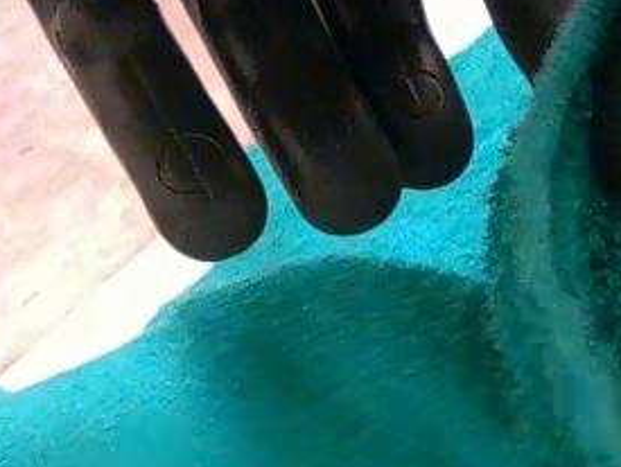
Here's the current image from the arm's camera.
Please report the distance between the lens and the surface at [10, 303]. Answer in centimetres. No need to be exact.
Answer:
approximately 54 cm
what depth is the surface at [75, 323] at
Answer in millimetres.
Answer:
approximately 522 mm
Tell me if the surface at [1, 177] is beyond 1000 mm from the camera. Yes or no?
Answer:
no
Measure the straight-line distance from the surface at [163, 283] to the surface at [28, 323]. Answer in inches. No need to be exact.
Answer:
approximately 5 in
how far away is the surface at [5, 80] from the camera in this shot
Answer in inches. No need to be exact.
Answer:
approximately 21 in
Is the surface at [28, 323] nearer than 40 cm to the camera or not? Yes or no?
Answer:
no
